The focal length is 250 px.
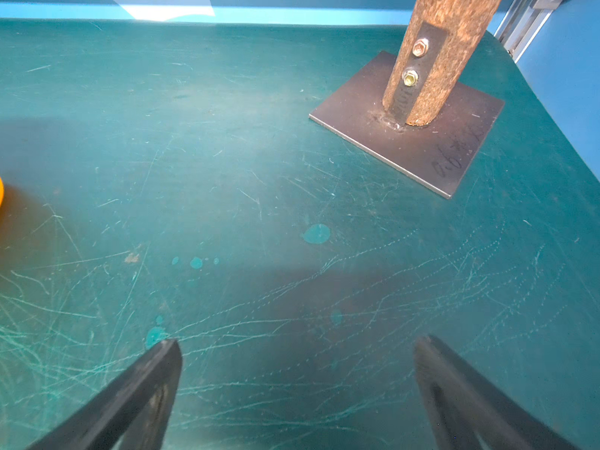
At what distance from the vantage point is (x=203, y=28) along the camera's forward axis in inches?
13.74

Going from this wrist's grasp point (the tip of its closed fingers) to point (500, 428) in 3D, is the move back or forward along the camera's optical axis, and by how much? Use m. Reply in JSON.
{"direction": "back", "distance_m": 0.032}

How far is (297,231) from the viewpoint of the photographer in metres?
0.196

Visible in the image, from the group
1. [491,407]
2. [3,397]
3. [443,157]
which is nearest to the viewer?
[491,407]

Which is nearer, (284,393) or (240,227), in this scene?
(284,393)

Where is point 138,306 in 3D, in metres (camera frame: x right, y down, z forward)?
(-0.106, 0.049, 0.161)

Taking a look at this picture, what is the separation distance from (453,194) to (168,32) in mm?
407

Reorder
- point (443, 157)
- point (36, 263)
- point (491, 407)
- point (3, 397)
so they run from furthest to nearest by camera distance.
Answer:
point (443, 157) > point (36, 263) > point (3, 397) > point (491, 407)

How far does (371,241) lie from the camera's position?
196mm

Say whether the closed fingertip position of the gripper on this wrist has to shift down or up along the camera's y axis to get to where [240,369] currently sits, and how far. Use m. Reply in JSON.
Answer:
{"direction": "down", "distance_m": 0.031}

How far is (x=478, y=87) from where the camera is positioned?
0.991ft

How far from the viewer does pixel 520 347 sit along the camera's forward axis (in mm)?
164

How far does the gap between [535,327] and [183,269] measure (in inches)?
9.30

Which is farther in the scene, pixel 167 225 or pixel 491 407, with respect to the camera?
pixel 167 225

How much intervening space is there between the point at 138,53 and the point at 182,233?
0.273m

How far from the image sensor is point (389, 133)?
25.2cm

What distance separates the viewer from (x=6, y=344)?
0.146m

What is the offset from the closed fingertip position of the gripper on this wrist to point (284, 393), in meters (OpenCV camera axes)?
(-0.006, 0.041, 0.048)

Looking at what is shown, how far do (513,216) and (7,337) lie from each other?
36.5 cm

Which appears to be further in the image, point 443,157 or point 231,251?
point 443,157

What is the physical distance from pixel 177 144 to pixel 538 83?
1.390 feet

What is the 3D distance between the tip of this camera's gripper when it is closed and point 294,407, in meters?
0.064

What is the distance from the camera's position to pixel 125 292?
16.5 cm

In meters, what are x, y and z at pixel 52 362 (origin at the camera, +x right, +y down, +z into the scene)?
(-0.145, 0.075, 0.143)

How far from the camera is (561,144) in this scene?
0.849 ft

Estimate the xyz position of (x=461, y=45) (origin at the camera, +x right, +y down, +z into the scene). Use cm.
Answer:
(12.1, -12.7, 19.3)

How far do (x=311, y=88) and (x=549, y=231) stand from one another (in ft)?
0.827
